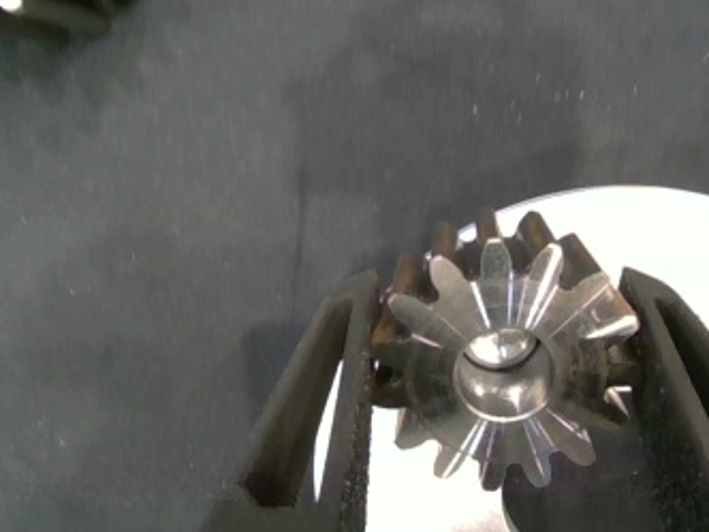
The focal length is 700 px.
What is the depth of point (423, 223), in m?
0.150
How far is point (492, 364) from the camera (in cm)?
10.8
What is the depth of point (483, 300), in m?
0.103
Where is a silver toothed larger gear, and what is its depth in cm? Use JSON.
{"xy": [496, 357], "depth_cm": 10.7}
